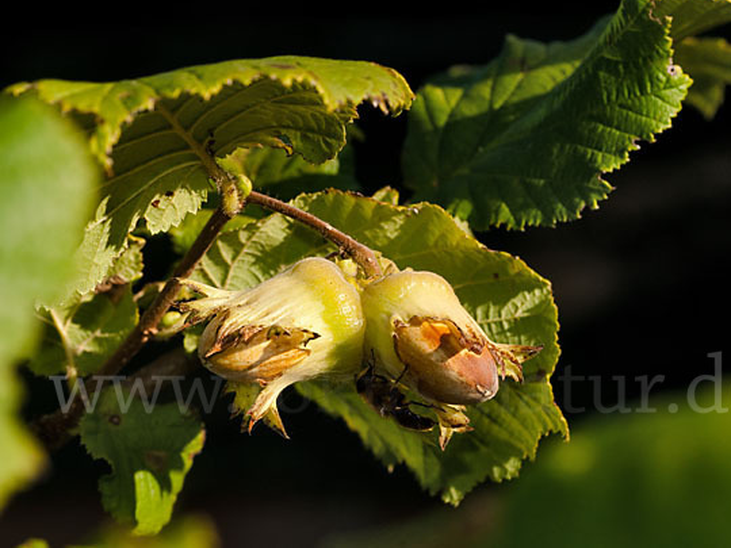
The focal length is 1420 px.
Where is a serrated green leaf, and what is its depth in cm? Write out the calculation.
Location: (211, 125)
Edge pixels: (106, 165), (393, 71)
Size in the image = √((393 − 106)² + (165 − 71)²) = 302 px
True size ≈ 4.8 cm
Distance = focal length × true size / size in the image = 1420 × 4.8 / 302 = 22.6 cm
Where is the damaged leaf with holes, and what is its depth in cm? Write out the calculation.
Location: (141, 456)
Edge pixels: (126, 387), (154, 532)
Size in the image = √((154 − 126)² + (532 − 387)²) = 148 px
True size ≈ 2.8 cm
Distance = focal length × true size / size in the image = 1420 × 2.8 / 148 = 26.9 cm
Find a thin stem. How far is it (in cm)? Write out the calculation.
Location: (140, 336)
Edge pixels: (48, 444), (229, 214)
Size in the image = √((229 − 48)² + (444 − 214)²) = 293 px
True size ≈ 5.2 cm
Distance = focal length × true size / size in the image = 1420 × 5.2 / 293 = 25.2 cm
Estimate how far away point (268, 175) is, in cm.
29.1
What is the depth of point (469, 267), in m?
0.254
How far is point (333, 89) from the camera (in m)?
0.215
